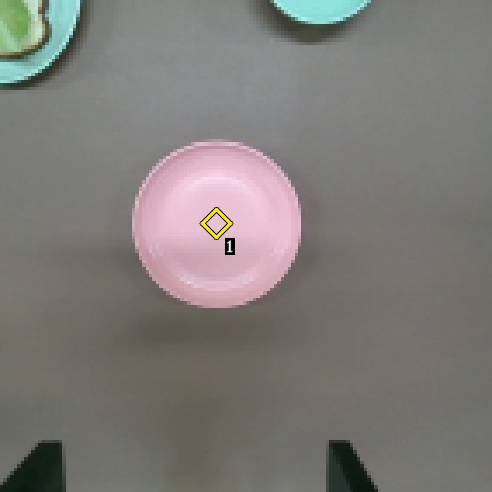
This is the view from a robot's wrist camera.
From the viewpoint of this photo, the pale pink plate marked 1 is 54.8 cm away.
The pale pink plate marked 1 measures 19.8 cm across.
